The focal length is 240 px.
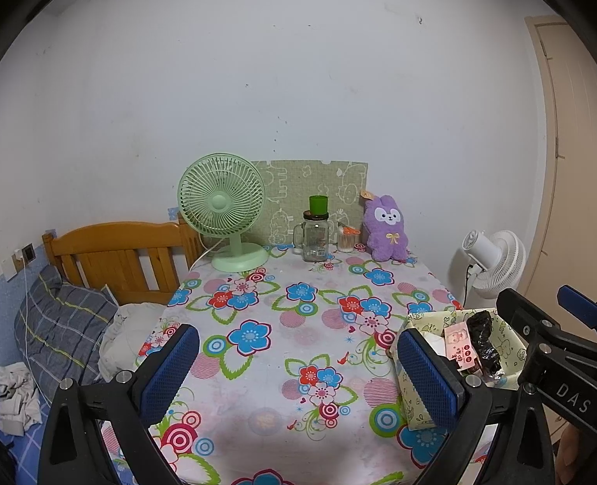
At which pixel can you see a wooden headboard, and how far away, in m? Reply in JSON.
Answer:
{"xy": [115, 251], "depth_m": 0.752}

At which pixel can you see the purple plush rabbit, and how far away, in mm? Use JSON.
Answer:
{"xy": [385, 229], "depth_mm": 694}

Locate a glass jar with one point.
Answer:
(315, 236)

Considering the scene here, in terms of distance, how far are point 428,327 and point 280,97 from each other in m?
0.715

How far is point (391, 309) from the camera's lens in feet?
1.586

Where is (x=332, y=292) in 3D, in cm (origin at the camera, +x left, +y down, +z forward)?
(-8.0, 11.7, 55.3)

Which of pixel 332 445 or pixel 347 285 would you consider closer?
pixel 332 445

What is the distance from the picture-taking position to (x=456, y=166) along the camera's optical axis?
29.12 inches

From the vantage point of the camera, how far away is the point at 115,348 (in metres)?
0.439

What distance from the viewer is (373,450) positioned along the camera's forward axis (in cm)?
20.6

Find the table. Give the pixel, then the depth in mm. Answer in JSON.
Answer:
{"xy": [279, 336], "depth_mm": 419}

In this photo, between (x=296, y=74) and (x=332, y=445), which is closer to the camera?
(x=332, y=445)

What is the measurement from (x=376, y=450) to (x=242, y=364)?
0.253 m

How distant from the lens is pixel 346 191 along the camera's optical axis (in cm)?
77.1

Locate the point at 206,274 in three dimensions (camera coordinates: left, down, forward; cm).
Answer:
(25.7, 8.9, 63.1)

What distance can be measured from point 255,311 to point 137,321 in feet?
1.240

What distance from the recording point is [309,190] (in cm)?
76.4

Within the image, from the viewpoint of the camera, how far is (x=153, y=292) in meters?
0.840

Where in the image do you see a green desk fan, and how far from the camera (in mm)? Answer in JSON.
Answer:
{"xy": [227, 203], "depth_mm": 532}

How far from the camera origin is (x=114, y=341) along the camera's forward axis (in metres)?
0.460

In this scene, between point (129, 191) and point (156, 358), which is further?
point (129, 191)

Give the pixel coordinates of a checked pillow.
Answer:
(61, 328)

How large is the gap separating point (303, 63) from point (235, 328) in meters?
0.766
